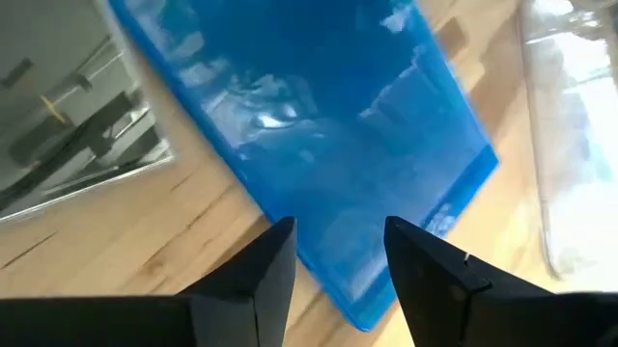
Question: I need to know which of the point at <451, 199> and the point at <142, 225> is farther from the camera.
Answer: the point at <451, 199>

Question: Give me the range from the camera to the point at <221, 28>. No need to be exact. Say it as you would aloud.
Answer: thirteen centimetres

Question: Is it the case that the point at <468, 136> is closer to the camera than the point at <107, 55>? Return a boolean.
Answer: false

Question: For this image, determine the depth of the point at <248, 281>. No need to be exact. Say it as you would aloud.
Answer: six centimetres

